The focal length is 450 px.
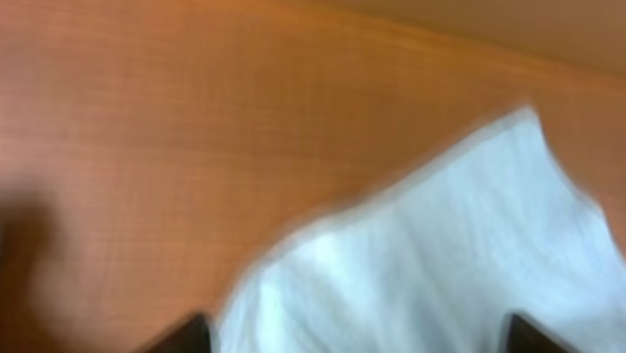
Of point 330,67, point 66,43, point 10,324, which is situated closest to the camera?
point 10,324

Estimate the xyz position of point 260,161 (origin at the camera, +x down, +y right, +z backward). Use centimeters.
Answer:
(-0.8, -2.7, -24.0)

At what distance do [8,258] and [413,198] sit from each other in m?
0.20

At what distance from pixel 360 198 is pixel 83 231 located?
13.6 centimetres

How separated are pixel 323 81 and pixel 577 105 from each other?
0.609 feet

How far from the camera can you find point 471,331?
0.811ft

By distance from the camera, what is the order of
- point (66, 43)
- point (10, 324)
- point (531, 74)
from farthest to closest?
point (531, 74)
point (66, 43)
point (10, 324)

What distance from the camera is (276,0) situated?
259 millimetres

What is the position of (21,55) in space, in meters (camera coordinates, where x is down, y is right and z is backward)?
(-0.057, -0.136, -0.224)

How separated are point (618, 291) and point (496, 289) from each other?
0.317 feet

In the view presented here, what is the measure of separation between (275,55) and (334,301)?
138mm

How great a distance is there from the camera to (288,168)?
24.2cm

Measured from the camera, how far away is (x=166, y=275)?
219 mm

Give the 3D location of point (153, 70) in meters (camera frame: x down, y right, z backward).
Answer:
(-0.054, -0.081, -0.237)

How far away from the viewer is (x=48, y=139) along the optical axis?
0.721ft

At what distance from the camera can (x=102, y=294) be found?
0.21m

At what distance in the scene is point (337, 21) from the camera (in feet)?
0.87

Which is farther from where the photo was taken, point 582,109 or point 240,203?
point 582,109

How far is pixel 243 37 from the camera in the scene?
0.823ft

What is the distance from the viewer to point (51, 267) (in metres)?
0.21

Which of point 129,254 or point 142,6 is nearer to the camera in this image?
point 129,254

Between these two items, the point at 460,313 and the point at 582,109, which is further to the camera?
the point at 582,109

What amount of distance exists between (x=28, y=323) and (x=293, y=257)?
0.385 ft
